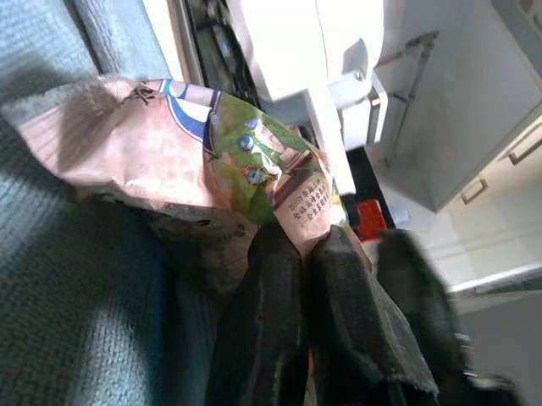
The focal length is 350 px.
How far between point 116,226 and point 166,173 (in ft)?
0.062

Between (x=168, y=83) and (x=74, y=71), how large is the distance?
2.3 centimetres

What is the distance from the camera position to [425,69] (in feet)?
2.930

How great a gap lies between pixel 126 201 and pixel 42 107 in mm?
24

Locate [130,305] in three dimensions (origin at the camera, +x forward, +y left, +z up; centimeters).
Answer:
(8.1, 3.4, -2.4)

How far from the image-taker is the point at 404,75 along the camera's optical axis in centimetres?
90.2

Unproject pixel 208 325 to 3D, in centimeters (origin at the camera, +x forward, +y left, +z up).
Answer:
(10.1, 1.9, -3.6)

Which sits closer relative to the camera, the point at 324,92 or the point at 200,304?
the point at 200,304

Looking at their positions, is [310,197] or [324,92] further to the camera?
[324,92]

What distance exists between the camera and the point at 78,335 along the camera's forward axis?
66 millimetres

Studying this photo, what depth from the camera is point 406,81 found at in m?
0.922

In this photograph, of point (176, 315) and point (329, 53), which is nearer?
point (176, 315)

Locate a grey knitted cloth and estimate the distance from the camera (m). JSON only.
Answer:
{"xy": [77, 296], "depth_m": 0.068}

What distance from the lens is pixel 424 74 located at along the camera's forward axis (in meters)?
0.906

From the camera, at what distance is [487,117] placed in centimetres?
88.7

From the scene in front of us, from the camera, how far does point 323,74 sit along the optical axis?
42.8 cm

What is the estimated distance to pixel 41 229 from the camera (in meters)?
0.066

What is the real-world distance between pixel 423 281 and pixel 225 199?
8.8 centimetres
